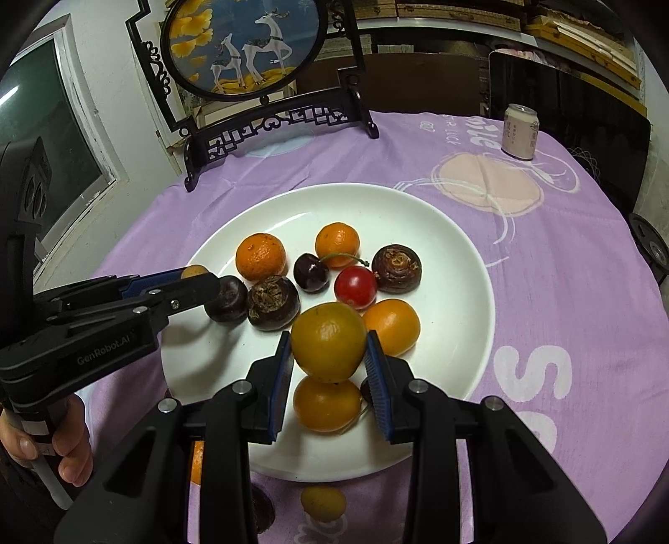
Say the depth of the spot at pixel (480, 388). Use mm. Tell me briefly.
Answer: The spot at pixel (480, 388) sits 139 mm from the camera.
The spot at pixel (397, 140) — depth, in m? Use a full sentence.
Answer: Seen from the camera, the spot at pixel (397, 140) lies at a depth of 0.395 m.
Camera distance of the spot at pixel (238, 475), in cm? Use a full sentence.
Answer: The z-distance from the camera to the spot at pixel (238, 475) is 4.2 cm.
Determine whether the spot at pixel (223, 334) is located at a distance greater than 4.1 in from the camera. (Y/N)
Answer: Y
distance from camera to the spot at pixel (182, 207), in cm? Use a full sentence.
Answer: The z-distance from the camera to the spot at pixel (182, 207) is 39.2 cm.
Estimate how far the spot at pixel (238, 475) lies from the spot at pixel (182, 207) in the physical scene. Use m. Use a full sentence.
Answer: The 3D distance between the spot at pixel (182, 207) and the spot at pixel (238, 475) comes to 0.458 m.
